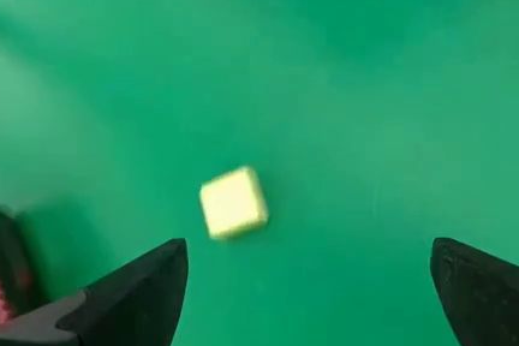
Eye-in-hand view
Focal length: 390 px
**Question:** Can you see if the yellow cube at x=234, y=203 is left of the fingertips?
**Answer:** yes

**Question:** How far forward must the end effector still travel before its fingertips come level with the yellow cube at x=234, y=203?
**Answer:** 10.1cm

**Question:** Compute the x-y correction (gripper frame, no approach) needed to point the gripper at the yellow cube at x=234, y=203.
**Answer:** 3.1cm to the left; 2.7cm down

